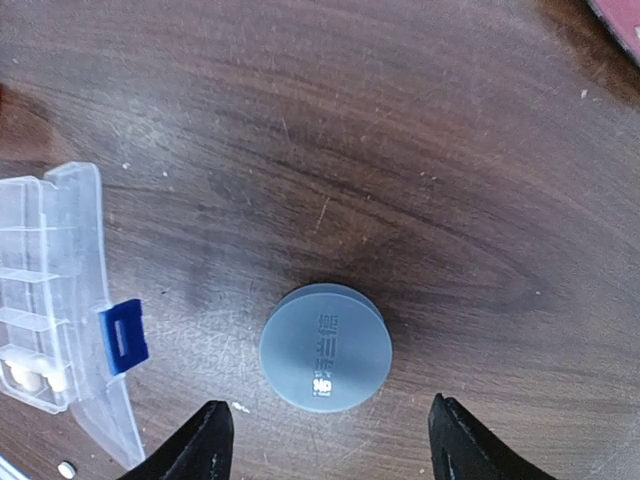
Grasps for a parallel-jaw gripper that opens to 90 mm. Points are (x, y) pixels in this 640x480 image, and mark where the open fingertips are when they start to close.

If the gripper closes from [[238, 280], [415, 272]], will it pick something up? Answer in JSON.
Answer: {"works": false, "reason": "slips"}

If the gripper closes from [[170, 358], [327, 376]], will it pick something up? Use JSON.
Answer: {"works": false, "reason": "finger_hits_object"}

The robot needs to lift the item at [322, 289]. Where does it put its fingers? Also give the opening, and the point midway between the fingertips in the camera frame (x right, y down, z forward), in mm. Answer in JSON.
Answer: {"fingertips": [[239, 339], [409, 343]], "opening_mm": 71, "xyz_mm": [0, 44, 135]}

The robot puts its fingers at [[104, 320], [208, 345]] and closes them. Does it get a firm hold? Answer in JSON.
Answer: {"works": true}

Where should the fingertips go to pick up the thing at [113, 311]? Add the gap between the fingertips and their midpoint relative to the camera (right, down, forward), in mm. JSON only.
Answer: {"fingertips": [[142, 377], [159, 254]], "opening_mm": 60, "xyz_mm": [-76, 36, 129]}

